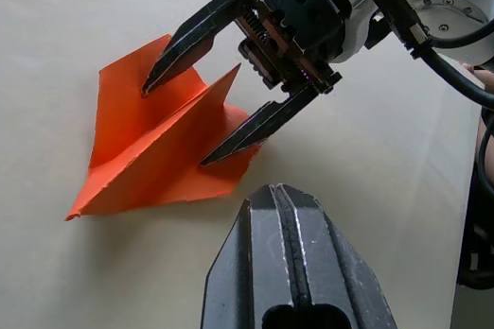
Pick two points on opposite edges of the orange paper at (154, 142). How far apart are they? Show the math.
Actual span ≈ 8.8 cm
Edges: (140, 48), (164, 204)
Span in the image = sqrt((164 - 140)^2 + (204 - 48)^2) = 158 px
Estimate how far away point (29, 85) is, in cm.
20.4
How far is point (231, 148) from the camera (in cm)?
20.1
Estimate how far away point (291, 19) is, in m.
0.18
